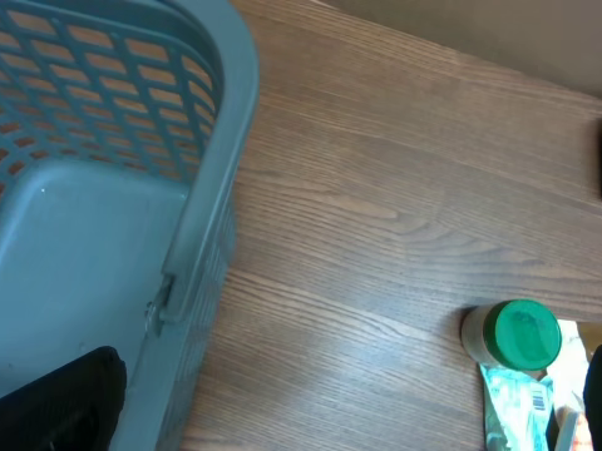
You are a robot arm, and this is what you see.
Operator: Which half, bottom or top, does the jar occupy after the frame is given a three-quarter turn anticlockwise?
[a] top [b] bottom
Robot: b
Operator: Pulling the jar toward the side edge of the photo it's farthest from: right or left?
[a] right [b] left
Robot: b
